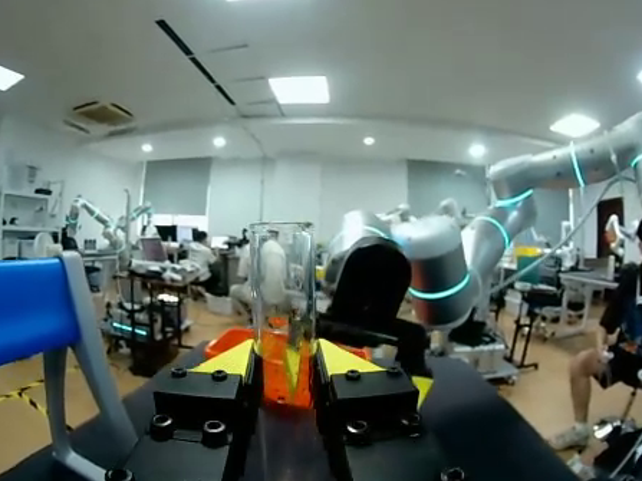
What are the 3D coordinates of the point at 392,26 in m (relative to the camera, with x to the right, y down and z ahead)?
(0.603, -1.610, 1.867)

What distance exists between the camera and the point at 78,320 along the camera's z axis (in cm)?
17.9

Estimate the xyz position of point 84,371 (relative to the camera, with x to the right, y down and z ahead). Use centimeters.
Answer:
(-19.1, 11.3, 17.9)

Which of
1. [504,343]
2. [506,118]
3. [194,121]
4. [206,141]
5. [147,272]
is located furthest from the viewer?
[206,141]

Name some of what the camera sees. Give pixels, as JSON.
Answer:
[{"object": "tube", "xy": [283, 286]}]

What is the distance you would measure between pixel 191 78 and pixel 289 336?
3264mm

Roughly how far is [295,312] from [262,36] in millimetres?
2562

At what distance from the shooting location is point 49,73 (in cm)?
179.7

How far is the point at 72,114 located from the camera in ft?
9.266

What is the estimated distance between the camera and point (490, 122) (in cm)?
348.1

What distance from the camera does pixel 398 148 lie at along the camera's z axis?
473.1 centimetres

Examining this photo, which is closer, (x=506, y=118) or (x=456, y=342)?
(x=456, y=342)

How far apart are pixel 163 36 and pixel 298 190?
12.158 ft

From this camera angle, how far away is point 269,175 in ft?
17.705

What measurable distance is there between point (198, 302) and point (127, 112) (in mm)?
2853

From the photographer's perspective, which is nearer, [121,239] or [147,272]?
[147,272]

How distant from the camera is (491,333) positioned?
209.7cm

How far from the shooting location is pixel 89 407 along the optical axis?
3.876 ft
